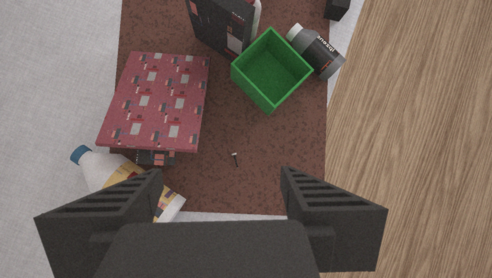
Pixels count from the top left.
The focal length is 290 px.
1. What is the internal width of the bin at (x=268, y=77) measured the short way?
Approx. 7.7 cm
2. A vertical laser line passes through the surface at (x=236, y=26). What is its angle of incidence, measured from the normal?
Approx. 90 deg
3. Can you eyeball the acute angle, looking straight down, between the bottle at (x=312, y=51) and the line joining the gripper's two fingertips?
Approx. 45 deg
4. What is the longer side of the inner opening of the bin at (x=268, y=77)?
Approx. 8.6 cm
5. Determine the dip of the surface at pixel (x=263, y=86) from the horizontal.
Approx. 0 deg
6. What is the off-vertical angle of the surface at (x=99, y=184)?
Approx. 72 deg
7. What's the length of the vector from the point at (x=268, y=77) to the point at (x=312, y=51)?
Approx. 8.4 cm
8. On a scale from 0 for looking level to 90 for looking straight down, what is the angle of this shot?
Approx. 85 deg
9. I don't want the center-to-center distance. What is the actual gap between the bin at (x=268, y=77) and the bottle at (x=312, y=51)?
Approx. 2.0 cm
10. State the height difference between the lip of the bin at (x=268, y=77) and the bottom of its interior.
Approx. 7.5 cm
